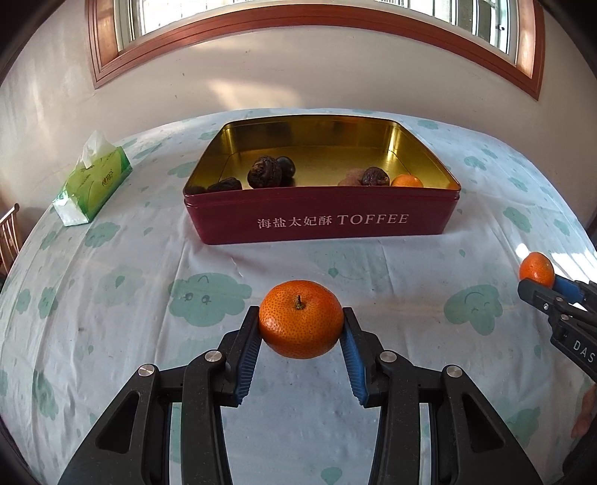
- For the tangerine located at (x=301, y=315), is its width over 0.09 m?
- no
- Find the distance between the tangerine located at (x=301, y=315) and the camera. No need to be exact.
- The tangerine located at (x=301, y=315) sits about 0.10 m away.
